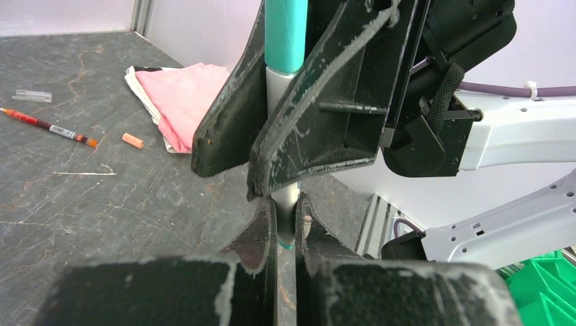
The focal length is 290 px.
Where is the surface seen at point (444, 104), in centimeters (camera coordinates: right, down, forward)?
(11.0, -4.3, 21.2)

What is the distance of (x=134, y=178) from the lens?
420 millimetres

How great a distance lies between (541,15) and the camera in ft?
1.533

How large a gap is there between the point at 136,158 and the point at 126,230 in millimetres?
128

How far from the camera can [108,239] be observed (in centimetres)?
34.4

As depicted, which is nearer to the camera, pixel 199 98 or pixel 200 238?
pixel 200 238

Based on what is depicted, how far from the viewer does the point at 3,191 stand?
1.073ft

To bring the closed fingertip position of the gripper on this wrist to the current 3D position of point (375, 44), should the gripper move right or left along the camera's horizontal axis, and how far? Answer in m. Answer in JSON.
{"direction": "right", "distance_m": 0.037}

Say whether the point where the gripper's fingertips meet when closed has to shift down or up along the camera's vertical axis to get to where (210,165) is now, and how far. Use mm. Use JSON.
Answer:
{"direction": "up", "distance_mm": 18}

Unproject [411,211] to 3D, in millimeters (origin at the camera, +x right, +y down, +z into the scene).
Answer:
(284, 113, 698)

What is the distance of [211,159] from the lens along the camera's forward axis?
84mm

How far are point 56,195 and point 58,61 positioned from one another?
0.986 feet

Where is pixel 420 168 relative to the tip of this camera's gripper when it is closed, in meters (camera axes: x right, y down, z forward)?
(0.102, -0.015, 0.081)

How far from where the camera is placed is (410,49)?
13.9 cm

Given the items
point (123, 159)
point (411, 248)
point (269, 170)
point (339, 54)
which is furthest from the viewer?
point (123, 159)

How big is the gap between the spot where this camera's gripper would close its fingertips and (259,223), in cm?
4.8

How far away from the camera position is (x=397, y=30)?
0.120 metres

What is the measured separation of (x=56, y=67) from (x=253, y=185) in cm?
60.4

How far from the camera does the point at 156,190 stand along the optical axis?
0.424 meters

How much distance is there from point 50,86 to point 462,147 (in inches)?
22.93

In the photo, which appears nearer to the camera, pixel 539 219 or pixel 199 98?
pixel 539 219

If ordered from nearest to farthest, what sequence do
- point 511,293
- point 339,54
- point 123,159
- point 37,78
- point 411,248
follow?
1. point 339,54
2. point 411,248
3. point 123,159
4. point 37,78
5. point 511,293

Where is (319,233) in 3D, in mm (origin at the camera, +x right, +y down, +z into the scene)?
(9, 22, 93)

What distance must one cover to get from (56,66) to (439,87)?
602 mm

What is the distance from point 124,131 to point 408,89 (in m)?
0.442

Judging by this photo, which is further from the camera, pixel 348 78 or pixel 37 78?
pixel 37 78

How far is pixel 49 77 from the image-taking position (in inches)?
18.79
